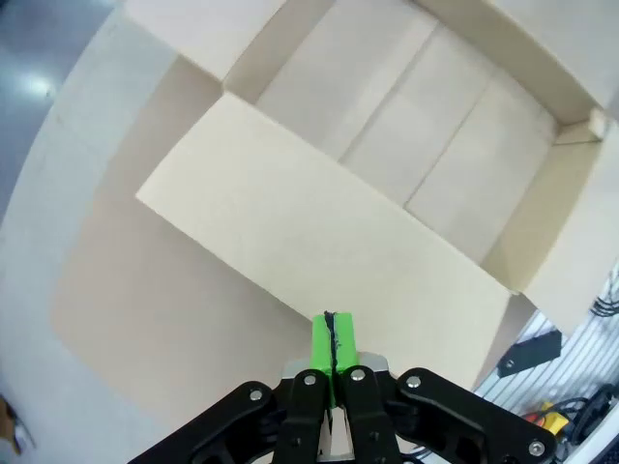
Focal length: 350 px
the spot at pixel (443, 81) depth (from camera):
38 cm.
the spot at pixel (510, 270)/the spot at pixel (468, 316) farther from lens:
The spot at pixel (510, 270).
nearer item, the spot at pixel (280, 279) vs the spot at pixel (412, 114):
The spot at pixel (280, 279).
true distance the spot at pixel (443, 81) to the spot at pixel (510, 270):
24 cm.
